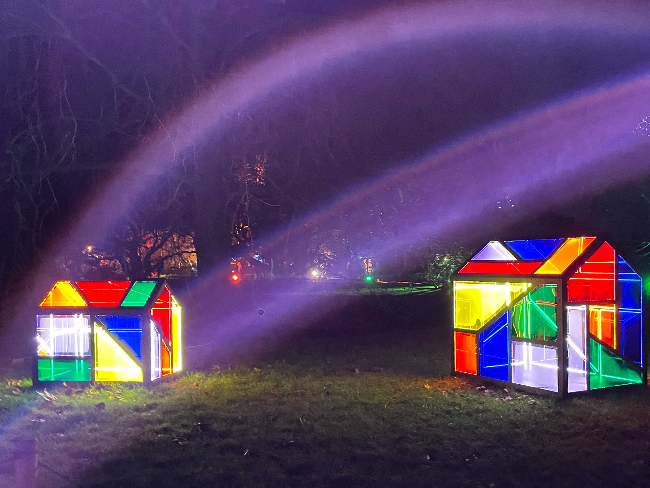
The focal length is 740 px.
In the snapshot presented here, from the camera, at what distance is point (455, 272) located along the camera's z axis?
11694 millimetres

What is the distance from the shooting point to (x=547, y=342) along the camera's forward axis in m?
9.89

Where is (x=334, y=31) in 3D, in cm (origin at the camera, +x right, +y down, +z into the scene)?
(21, -425, 1518)

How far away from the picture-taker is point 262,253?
801 inches

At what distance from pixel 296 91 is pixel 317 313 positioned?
10.8 m

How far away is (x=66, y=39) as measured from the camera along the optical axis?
1242 centimetres

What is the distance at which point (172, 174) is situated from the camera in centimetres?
1364

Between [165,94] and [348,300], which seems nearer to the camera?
[165,94]

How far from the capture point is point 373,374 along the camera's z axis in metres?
12.6

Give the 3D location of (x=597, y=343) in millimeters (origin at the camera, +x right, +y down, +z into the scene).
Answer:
(3871, 1407, 10223)

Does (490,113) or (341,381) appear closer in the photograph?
(341,381)

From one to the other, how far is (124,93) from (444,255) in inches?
610

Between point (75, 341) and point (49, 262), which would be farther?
point (49, 262)

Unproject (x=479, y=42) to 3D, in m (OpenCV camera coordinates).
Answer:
(3.41, -4.45, 16.43)

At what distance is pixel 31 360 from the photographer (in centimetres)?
1363

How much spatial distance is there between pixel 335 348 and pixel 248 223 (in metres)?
3.51

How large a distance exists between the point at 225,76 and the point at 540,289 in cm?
736

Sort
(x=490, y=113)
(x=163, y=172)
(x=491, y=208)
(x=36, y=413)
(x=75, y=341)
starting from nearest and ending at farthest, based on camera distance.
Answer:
(x=36, y=413) < (x=75, y=341) < (x=163, y=172) < (x=490, y=113) < (x=491, y=208)

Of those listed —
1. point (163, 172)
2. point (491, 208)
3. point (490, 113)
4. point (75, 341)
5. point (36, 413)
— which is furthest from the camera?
point (491, 208)

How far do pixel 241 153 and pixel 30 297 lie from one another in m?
5.78

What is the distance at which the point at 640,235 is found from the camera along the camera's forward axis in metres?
39.1

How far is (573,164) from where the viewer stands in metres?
23.1

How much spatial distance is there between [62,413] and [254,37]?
344 inches
